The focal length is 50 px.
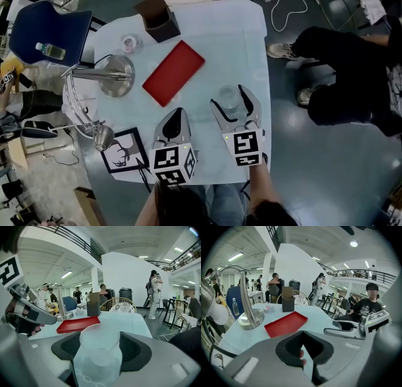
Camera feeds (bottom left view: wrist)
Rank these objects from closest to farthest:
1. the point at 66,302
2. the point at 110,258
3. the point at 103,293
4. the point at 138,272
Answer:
the point at 66,302 < the point at 103,293 < the point at 138,272 < the point at 110,258

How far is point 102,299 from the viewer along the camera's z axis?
5.914 ft

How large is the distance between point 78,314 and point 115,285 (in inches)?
114.73

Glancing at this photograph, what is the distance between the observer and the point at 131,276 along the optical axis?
2.355 metres

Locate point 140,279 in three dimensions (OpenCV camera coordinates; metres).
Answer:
(2.057, -1.390, 2.175)

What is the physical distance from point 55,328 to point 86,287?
5.598m

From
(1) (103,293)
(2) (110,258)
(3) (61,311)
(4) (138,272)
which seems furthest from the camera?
(2) (110,258)

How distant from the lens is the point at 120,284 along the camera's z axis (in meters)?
2.686

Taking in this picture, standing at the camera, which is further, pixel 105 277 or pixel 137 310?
pixel 105 277

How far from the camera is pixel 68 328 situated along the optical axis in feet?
0.705

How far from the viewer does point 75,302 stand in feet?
3.932

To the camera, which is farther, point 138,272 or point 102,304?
point 138,272

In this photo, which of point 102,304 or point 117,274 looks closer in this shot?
point 102,304

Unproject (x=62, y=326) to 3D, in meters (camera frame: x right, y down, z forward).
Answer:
(-0.191, 0.102, 0.223)

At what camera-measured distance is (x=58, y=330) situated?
17.3 cm

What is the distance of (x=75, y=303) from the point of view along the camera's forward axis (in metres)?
1.186

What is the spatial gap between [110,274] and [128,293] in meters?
1.633

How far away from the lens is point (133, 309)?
0.647 meters

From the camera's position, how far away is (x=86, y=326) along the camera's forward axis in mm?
229

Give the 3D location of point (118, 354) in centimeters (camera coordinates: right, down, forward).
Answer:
(4.6, 11.9, 10.3)

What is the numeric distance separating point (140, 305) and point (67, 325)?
314.2cm

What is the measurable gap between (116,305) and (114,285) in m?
2.383

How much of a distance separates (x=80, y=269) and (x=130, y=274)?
10.023 feet
